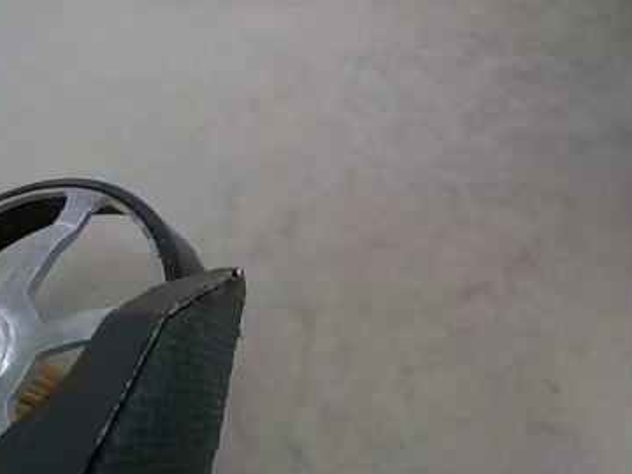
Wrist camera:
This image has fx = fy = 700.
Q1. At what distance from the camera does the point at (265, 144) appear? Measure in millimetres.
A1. ~194 mm

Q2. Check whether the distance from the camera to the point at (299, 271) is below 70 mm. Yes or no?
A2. no

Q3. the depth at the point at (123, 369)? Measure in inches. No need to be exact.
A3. ~3 in

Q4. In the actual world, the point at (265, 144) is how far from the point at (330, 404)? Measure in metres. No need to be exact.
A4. ~0.08 m

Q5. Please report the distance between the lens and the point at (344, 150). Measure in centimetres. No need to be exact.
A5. ~19 cm

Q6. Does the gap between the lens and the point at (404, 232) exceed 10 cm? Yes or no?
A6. yes

